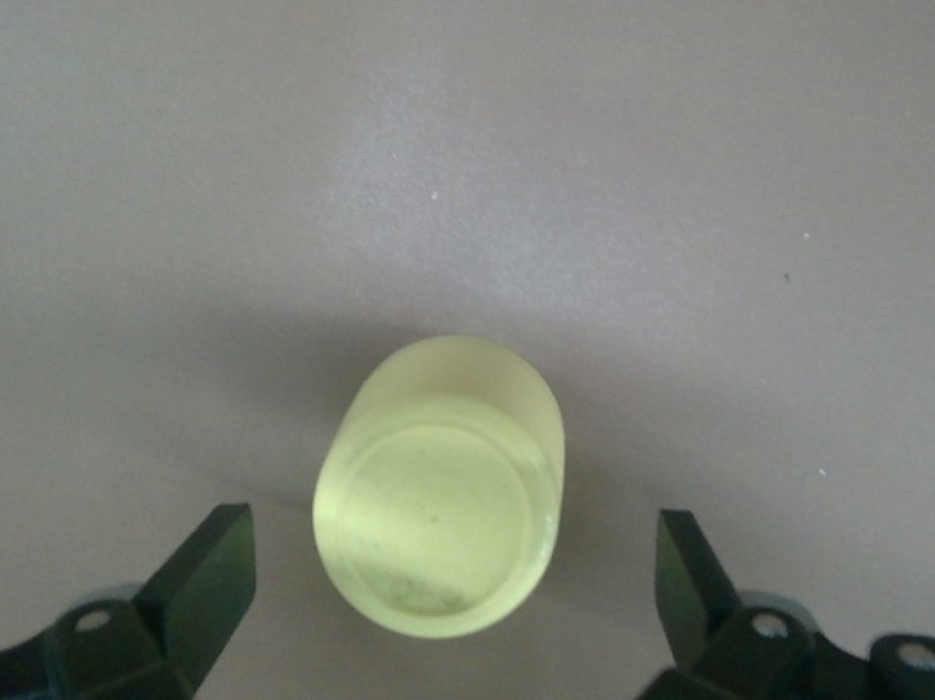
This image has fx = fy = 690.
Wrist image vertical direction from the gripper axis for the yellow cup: up
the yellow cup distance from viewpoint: 15.3 cm
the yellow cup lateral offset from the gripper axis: left 0.5 cm
